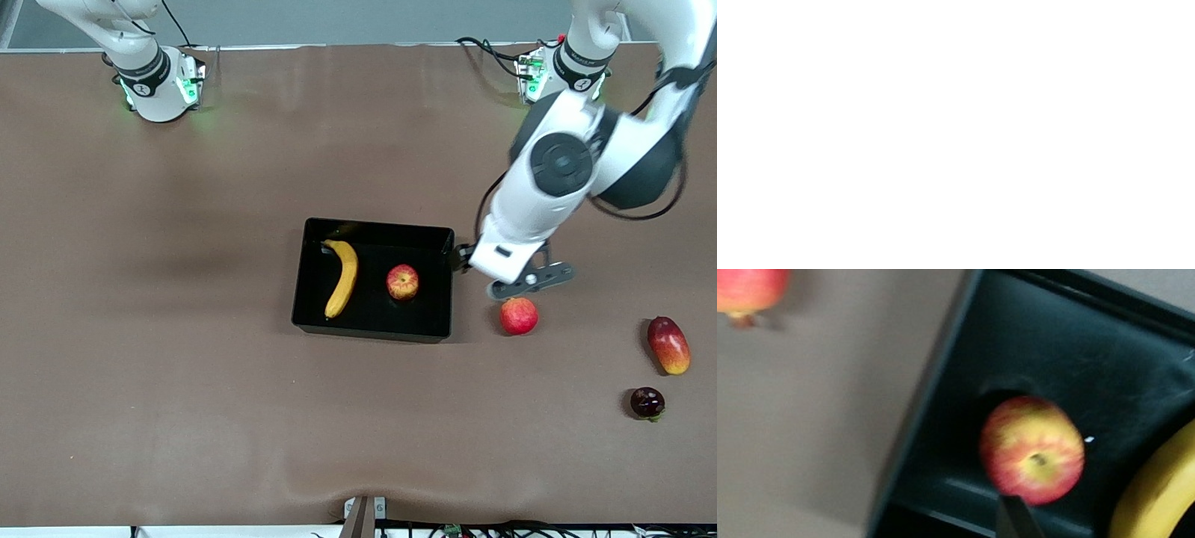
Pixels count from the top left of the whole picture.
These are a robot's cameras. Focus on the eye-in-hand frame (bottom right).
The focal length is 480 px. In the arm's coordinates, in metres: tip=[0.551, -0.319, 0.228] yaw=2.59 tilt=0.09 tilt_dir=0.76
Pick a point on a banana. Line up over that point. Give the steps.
Banana: at (1180, 489)
Going straight down, the gripper lands at: (879, 368)
Gap right in the image ≈ 0.221 m
Gap up in the image ≈ -0.082 m
Image right, in the arm's axes = (cos(yaw), sin(yaw)) = (cos(2.59), sin(2.59)) = (-0.852, 0.524)
Image up, in the arm's axes = (-sin(yaw), cos(yaw)) = (-0.524, -0.852)
Move = gap right × image right + gap up × image up = 0.221 × (-0.852, 0.524) + (-0.082) × (-0.524, -0.852) = (-0.145, 0.186) m
Goal = tip + move = (0.551, -0.319) + (-0.145, 0.186) = (0.406, -0.133) m
Distance to move = √((-0.145)² + 0.186²) = 0.236 m
Lined up already (within 0.02 m)? 0.236 ≥ 0.02, so no
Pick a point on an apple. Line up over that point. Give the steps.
Apple: at (1031, 449)
Going straight down, the gripper lands at: (879, 368)
Gap right in the image ≈ 0.104 m
Gap up in the image ≈ -0.042 m
Image right, in the arm's axes = (cos(yaw), sin(yaw)) = (cos(2.59), sin(2.59)) = (-0.852, 0.524)
Image up, in the arm's axes = (-sin(yaw), cos(yaw)) = (-0.524, -0.852)
Move = gap right × image right + gap up × image up = 0.104 × (-0.852, 0.524) + (-0.042) × (-0.524, -0.852) = (-0.067, 0.090) m
Goal = tip + move = (0.551, -0.319) + (-0.067, 0.090) = (0.484, -0.229) m
Distance to move = √((-0.067)² + 0.090²) = 0.112 m
Lined up already (within 0.02 m)? 0.112 ≥ 0.02, so no
